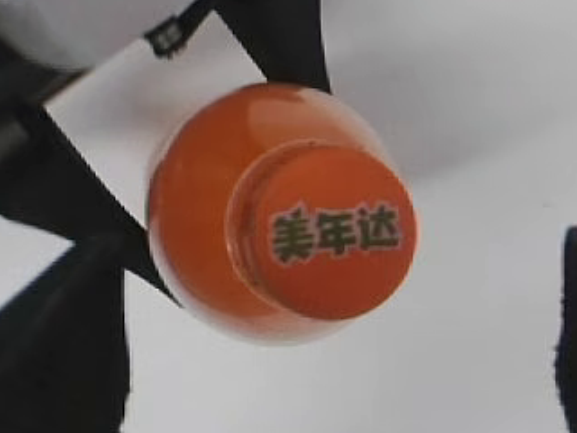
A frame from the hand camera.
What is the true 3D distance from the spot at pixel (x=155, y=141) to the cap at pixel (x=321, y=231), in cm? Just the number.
24.3
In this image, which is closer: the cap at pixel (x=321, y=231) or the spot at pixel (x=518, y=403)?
cap at pixel (x=321, y=231)
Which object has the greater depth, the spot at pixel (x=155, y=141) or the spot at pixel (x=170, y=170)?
spot at pixel (x=155, y=141)
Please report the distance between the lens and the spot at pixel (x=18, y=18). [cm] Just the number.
15.3
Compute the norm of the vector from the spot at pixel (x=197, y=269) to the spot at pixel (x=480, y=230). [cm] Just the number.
24.2
